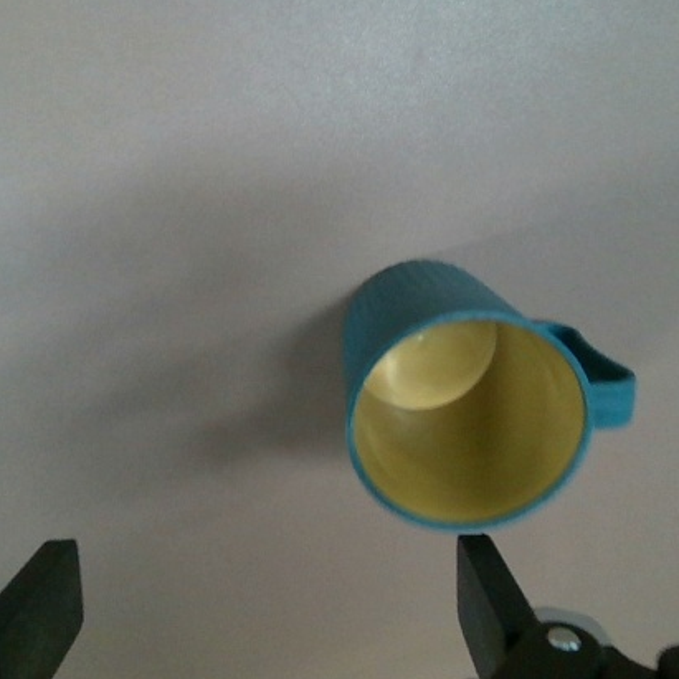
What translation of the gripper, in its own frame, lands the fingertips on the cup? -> Move the gripper 0.090 metres to the right, 0.001 metres up and 0.142 metres forward.
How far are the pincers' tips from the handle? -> The fingertips are 0.170 metres from the handle.
